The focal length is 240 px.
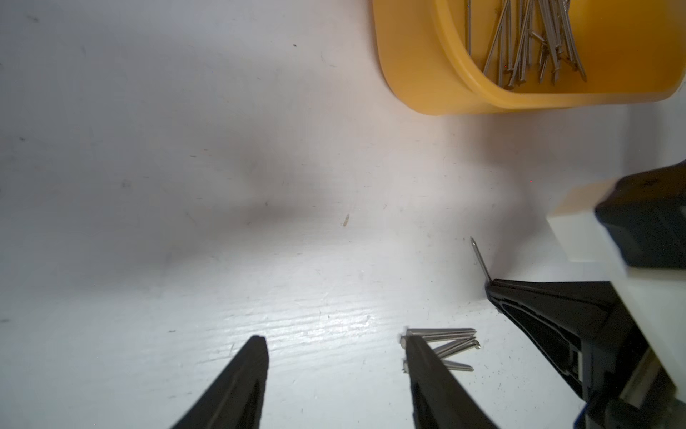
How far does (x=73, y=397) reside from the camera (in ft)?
0.375

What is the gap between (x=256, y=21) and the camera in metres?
0.130

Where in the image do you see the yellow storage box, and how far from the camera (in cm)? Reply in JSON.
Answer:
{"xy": [419, 66], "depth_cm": 12.2}

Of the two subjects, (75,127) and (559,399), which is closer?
(75,127)

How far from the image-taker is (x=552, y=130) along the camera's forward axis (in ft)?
0.752

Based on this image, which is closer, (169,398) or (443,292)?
(169,398)

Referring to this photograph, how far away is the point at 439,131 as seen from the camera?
0.180 m

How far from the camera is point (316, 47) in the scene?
5.61 inches

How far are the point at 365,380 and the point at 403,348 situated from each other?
3.5cm

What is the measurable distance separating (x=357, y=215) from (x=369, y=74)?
3.40 inches

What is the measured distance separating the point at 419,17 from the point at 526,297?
0.182m

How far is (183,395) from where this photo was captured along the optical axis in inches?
5.17

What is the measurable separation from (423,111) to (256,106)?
104mm

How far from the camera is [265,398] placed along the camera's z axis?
14.8 centimetres

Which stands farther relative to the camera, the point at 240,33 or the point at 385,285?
the point at 385,285

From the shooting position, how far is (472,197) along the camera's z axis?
0.648 feet

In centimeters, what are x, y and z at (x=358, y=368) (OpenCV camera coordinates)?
(1.3, 10.5, 17.0)

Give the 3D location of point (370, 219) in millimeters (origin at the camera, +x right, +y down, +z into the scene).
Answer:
(21, 6, 164)
